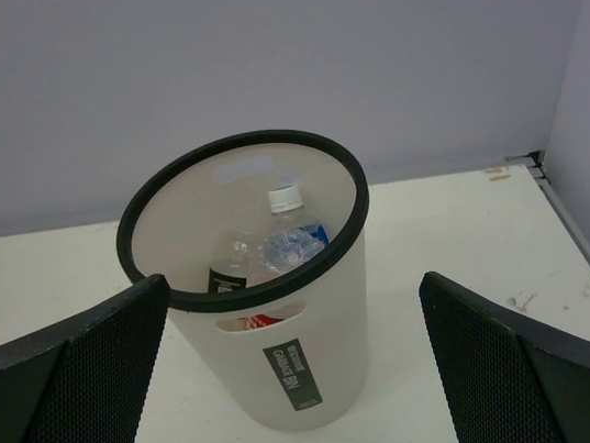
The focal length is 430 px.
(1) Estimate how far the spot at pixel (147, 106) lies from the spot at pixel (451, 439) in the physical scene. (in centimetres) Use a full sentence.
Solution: A straight line from the spot at pixel (451, 439) to the spot at pixel (147, 106) would be 58.1 centimetres long.
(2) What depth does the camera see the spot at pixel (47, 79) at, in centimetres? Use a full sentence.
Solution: The spot at pixel (47, 79) lies at roughly 61.9 centimetres from the camera.
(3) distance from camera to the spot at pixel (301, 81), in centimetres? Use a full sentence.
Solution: The spot at pixel (301, 81) lies at roughly 61.9 centimetres from the camera.
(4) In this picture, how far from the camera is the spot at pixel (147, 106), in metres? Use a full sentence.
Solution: The spot at pixel (147, 106) sits 0.646 metres from the camera.
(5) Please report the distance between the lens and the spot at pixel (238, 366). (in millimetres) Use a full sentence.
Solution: The spot at pixel (238, 366) is at a depth of 332 millimetres.
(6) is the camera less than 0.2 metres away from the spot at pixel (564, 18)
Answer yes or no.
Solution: no
